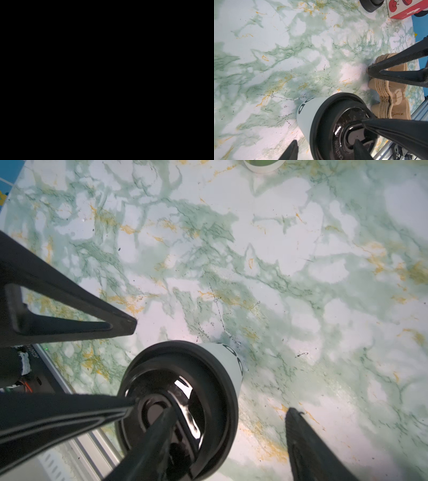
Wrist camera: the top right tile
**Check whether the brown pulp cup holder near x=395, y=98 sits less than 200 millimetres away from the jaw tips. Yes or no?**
no

